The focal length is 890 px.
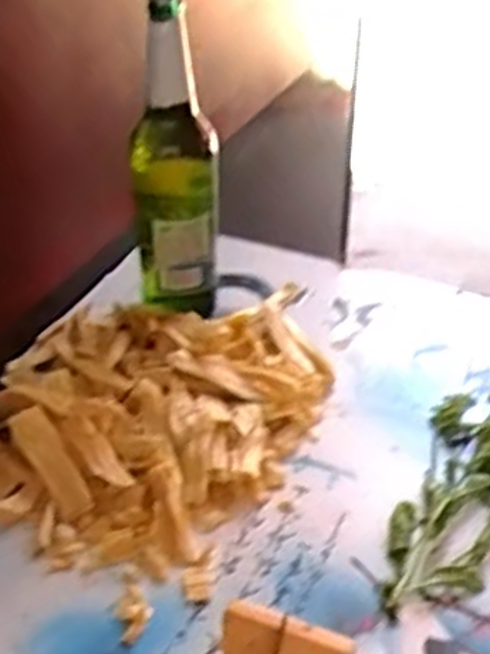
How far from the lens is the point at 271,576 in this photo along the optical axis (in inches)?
23.69

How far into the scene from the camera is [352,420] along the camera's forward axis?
0.738 m

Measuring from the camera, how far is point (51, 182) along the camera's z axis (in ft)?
2.962

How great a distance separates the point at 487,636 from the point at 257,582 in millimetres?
153

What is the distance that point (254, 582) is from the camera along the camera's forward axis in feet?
1.952

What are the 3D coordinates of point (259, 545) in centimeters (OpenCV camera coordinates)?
(1.0, 15.6, 62.8)

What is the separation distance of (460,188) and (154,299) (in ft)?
5.156

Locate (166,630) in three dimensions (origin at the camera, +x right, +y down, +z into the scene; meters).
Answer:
(-0.051, 0.197, 0.564)

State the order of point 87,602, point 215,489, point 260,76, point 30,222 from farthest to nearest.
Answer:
point 260,76, point 30,222, point 215,489, point 87,602

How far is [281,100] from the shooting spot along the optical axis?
1.333m

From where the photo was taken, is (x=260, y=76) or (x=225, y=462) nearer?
(x=225, y=462)

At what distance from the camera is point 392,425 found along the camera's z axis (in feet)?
2.380

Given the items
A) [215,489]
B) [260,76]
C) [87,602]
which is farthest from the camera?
[260,76]

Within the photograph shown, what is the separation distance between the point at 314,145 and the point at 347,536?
95.5 centimetres

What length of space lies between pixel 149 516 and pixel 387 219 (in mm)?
1654

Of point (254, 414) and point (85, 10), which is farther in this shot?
point (85, 10)

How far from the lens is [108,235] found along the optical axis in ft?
3.184

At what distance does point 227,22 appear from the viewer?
1129 millimetres

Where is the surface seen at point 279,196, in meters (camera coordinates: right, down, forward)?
(0.054, -0.206, 1.454)

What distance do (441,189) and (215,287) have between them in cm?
150.8

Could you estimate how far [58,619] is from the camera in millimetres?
577

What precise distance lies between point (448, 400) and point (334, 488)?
13.9 cm

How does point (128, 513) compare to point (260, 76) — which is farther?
point (260, 76)
